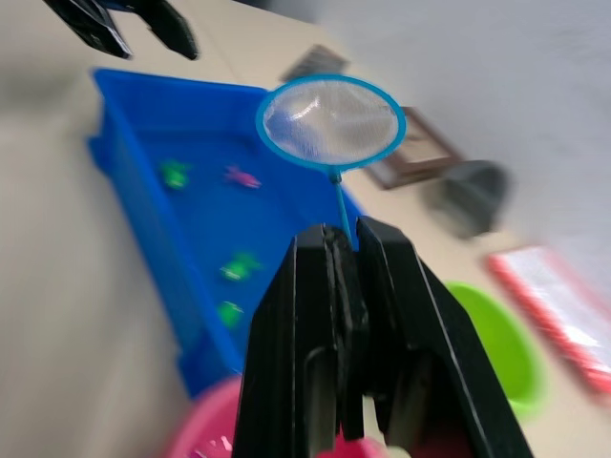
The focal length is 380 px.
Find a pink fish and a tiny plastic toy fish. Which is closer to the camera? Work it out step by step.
Pink fish: at (234, 174), depth ≈ 38.0 cm
Tiny plastic toy fish: at (175, 171), depth ≈ 34.1 cm
Compare the depths: 34.1 < 38.0
Answer: tiny plastic toy fish
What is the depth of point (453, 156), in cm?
68.8
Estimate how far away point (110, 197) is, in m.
0.316
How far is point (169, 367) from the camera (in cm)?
25.3
